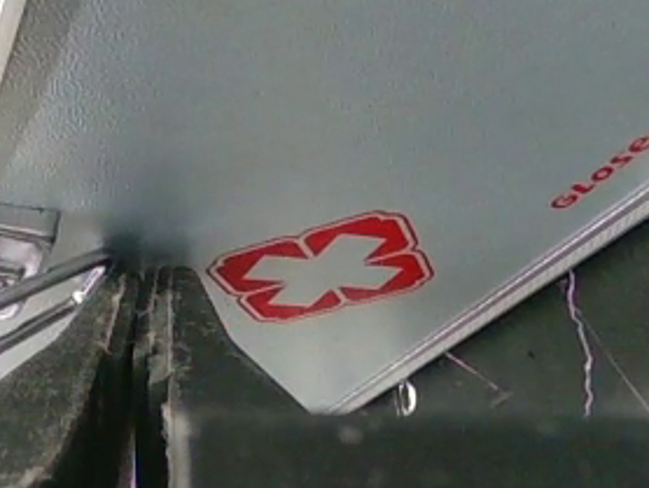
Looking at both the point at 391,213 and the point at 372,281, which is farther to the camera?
the point at 372,281

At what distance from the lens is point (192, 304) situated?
12.2cm

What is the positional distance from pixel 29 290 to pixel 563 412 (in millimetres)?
99

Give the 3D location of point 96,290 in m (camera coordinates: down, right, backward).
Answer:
(0.007, -0.032, -0.129)

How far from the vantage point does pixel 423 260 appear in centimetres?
16.0

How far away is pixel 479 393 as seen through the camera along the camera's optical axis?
0.195 meters

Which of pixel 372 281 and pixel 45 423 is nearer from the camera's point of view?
pixel 45 423

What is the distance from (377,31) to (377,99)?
0.044 ft

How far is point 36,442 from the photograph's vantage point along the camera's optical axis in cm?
7.7

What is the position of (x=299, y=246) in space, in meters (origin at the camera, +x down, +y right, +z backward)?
(0.000, -0.004, -0.148)

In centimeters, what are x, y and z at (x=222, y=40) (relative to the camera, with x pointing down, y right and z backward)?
(-2.2, -1.1, -10.0)

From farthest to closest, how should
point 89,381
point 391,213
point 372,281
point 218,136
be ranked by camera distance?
1. point 372,281
2. point 391,213
3. point 218,136
4. point 89,381

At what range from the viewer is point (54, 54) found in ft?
0.316

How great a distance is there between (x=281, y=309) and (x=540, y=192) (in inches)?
2.03

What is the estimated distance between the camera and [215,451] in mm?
37

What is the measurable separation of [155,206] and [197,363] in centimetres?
3.7

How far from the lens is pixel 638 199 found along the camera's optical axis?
0.150 meters

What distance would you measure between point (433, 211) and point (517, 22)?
44 millimetres

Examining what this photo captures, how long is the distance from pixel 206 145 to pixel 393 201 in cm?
3.4

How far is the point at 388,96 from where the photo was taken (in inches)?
4.53

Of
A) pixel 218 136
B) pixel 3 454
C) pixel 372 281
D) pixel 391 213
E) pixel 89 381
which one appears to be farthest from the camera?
pixel 372 281

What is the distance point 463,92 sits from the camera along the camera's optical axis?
4.59 inches
